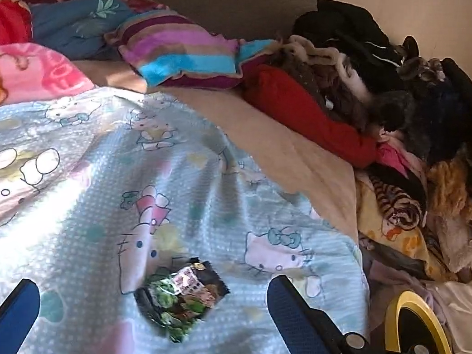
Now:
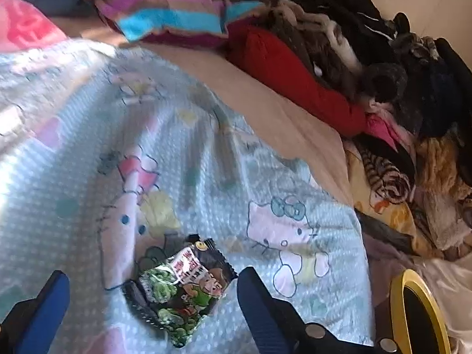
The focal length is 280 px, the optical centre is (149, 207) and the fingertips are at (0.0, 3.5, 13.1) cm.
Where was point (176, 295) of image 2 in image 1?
[177, 303]
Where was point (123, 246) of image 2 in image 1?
[136, 263]
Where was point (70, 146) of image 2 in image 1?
[97, 185]
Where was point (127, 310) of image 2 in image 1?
[137, 310]
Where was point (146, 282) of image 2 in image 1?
[152, 291]
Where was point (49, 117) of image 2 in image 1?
[80, 160]
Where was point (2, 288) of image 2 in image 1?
[43, 291]
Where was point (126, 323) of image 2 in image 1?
[136, 320]
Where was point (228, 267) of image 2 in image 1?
[222, 284]
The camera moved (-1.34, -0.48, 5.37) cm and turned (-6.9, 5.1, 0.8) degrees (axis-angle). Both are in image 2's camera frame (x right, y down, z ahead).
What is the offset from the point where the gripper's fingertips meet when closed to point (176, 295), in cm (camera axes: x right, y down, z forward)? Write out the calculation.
Same point in image 1: (177, 303)
Lens distortion: too large to triangulate
Estimated depth ≈ 16.3 cm
Right of the camera ≈ 1.6 cm
Down from the camera ≈ 5.3 cm
From the fingertips = (right, down, depth) − fingertips = (1.6, 5.3, 16.3) − (0.0, 3.5, 13.1) = (1.6, 1.8, 3.2) cm
Between the fingers? no
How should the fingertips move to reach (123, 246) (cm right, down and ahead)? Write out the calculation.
Same point in image 1: (136, 263)
Lens distortion: too large to triangulate
Estimated depth ≈ 16.5 cm
Right of the camera = (x − centre x) × depth ÷ focal length = (123 − 149) × 16.5 ÷ 280 = -1.5 cm
Down from the camera = (y − centre y) × depth ÷ focal length = (246 − 207) × 16.5 ÷ 280 = 2.3 cm
From the fingertips = (right, down, depth) − fingertips = (-1.5, 2.3, 16.5) − (0.0, 3.5, 13.1) = (-1.5, -1.2, 3.4) cm
Between the fingers? no
